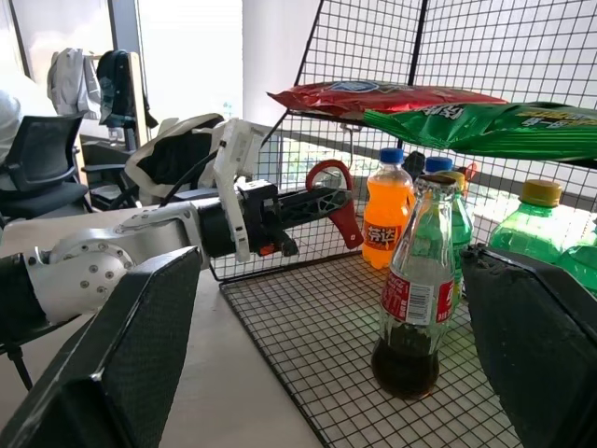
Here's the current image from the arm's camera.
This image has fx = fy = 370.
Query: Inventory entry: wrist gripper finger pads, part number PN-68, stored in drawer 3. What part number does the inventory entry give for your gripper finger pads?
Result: The part number given is PN-68.
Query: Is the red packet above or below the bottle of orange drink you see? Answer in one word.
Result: Above
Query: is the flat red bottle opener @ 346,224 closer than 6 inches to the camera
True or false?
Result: false
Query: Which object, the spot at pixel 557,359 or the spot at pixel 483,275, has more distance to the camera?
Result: the spot at pixel 483,275
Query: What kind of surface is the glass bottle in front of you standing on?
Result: A black wire grid.
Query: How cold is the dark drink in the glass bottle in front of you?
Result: Can't tell from a photo.
